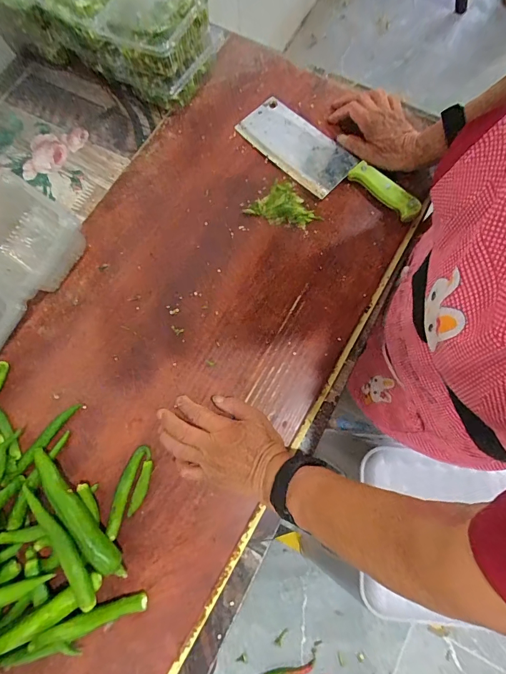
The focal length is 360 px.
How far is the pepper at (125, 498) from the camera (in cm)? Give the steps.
Edges: (149, 448), (109, 538)
Physical span ≈ 11.5 cm
Apparent span = √((149 - 109)² + (538 - 448)²) = 98 px
Depth = focal length · physical span / apparent span = 360 · 11.5 / 98 = 42.2 cm
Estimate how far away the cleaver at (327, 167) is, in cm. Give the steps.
Edges: (251, 111), (408, 222)
Physical span ≈ 28.5 cm
Apparent span = √((408 - 251)² + (222 - 111)²) = 192 px
Depth = focal length · physical span / apparent span = 360 · 28.5 / 192 = 53.4 cm
